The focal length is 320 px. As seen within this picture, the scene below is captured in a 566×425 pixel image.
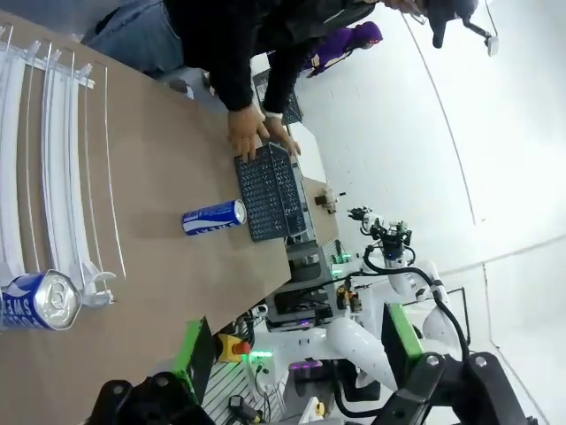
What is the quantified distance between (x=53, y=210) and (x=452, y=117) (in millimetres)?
4821

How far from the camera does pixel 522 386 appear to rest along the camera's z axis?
105.27 inches

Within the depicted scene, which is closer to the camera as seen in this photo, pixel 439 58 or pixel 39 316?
pixel 39 316

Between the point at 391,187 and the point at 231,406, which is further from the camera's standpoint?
the point at 391,187

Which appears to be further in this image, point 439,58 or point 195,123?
point 439,58

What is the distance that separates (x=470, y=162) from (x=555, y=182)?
145.3 centimetres

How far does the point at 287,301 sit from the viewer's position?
3053mm

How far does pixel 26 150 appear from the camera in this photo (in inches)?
12.49

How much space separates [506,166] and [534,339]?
255.2 centimetres

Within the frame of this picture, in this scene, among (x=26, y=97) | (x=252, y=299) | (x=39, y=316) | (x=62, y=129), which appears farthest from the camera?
(x=252, y=299)

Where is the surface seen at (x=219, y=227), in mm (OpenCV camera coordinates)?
(-144, -4, 647)

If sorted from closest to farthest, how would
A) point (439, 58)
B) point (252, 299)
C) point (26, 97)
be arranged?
point (26, 97) < point (252, 299) < point (439, 58)

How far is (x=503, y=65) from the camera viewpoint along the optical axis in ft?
11.913

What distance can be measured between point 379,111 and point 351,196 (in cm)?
134.6

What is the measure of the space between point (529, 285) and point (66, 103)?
5.247m

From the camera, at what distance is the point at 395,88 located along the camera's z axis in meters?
4.266

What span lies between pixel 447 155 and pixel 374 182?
1.150 metres

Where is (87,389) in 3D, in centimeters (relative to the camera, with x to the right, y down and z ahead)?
(-27.6, 21.9, 33.9)

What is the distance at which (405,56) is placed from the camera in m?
4.169

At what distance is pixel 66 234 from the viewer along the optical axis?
0.369 m

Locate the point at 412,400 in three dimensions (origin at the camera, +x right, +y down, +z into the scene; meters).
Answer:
(0.035, 0.048, 0.077)

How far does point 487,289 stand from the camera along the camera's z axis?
400.6cm

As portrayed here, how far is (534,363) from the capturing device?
9.724 feet
